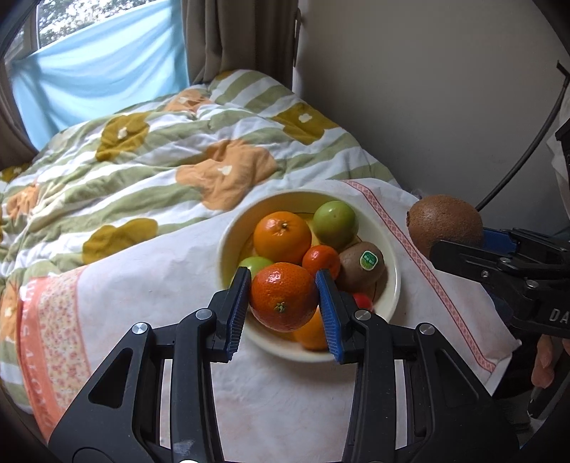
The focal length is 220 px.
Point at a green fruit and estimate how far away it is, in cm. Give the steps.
Location: (336, 220)
Edges: (314, 213), (355, 234)
Size in pixels = √((355 − 314)² + (234 − 213)²) = 46 px
Physical size ≈ 5.2 cm
Distance from the camera = focal length × physical size / size in pixels = 220 × 5.2 / 46 = 24.9 cm
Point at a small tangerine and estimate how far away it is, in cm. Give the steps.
Location: (321, 261)
Edges: (302, 261), (340, 263)
Size in pixels = √((340 − 302)² + (263 − 261)²) = 38 px
Physical size ≈ 3.7 cm
Distance from the camera = focal length × physical size / size in pixels = 220 × 3.7 / 38 = 21.4 cm
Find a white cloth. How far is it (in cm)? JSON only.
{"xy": [150, 285], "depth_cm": 21.3}
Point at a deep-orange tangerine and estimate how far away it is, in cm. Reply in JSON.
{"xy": [283, 297], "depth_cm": 9.6}
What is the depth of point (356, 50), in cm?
70.0
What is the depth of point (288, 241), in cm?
20.8
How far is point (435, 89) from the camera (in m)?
0.506
